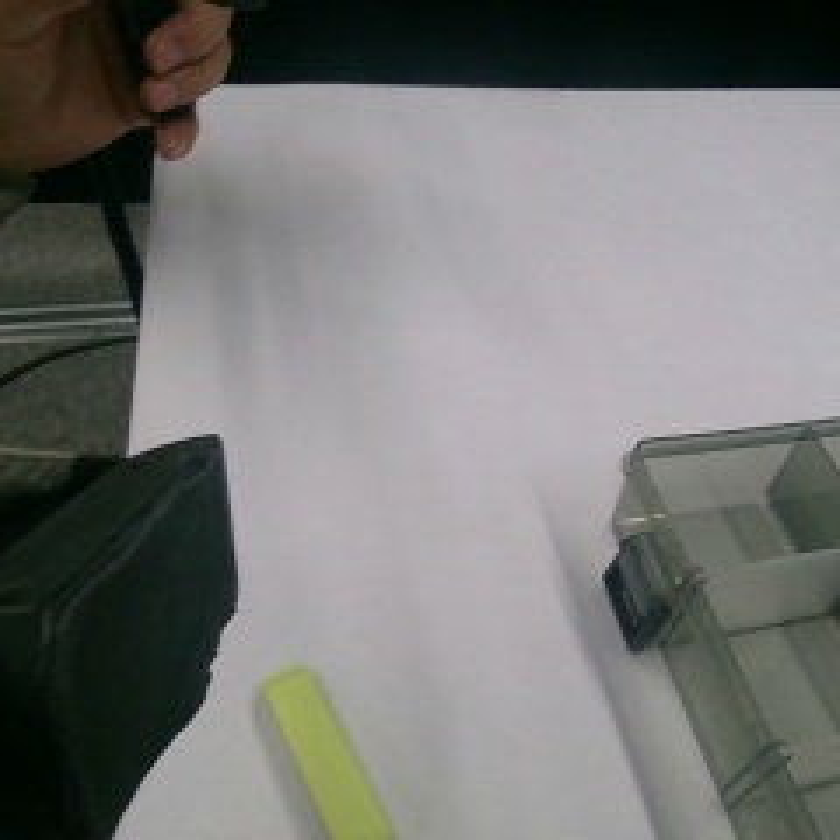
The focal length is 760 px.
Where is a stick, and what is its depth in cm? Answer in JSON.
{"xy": [327, 750], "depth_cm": 20.2}
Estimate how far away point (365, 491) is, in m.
0.26
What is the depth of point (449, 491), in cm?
26.8
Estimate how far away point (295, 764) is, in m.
0.20
